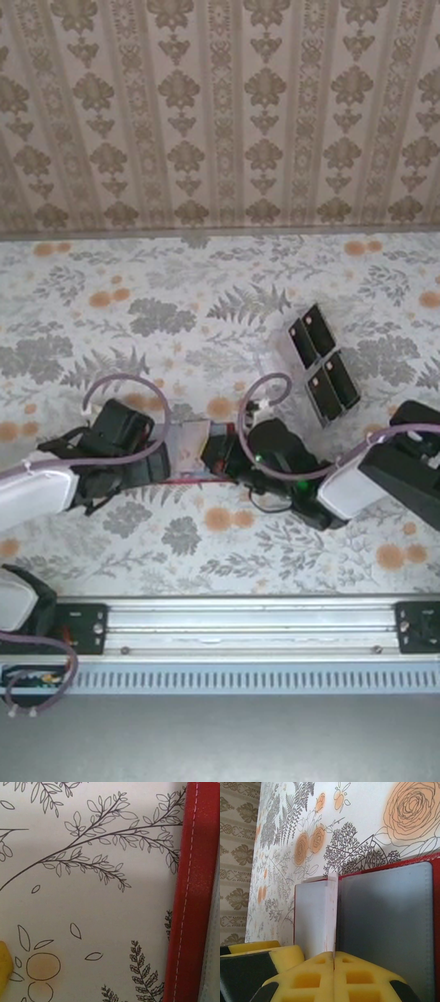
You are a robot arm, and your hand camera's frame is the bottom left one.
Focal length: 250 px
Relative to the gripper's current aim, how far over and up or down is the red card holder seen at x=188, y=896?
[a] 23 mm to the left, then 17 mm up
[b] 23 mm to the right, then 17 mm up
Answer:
[b]
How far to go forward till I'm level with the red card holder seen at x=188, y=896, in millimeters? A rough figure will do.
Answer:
10 mm
